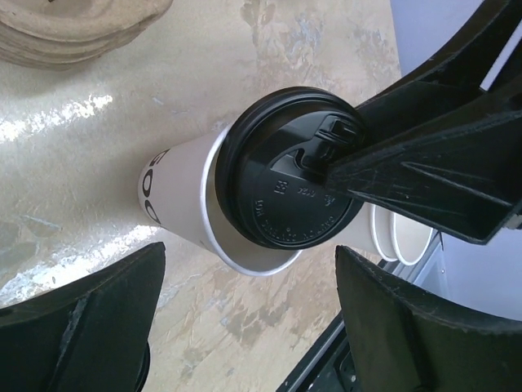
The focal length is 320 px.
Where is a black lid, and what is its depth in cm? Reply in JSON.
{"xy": [280, 147], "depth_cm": 14.5}
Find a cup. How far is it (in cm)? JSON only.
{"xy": [176, 192], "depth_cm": 16.6}
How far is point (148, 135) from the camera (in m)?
0.237
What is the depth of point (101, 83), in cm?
21.3
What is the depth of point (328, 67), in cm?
38.1
